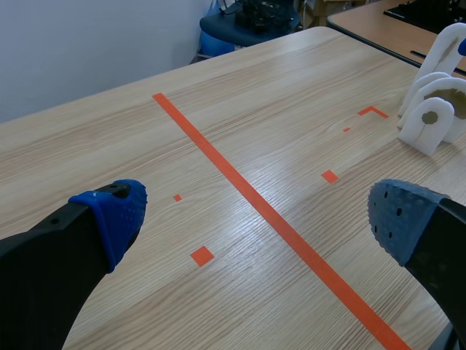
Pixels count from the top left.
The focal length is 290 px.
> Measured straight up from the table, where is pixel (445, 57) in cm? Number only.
9.6
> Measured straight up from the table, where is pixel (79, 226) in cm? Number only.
23.6
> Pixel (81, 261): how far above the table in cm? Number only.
22.9
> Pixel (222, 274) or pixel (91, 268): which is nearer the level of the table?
pixel (222, 274)
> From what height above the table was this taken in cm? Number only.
30.9
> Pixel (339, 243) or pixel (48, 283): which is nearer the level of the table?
pixel (339, 243)
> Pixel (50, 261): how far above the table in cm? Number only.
23.9
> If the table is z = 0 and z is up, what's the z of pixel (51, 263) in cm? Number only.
23.8
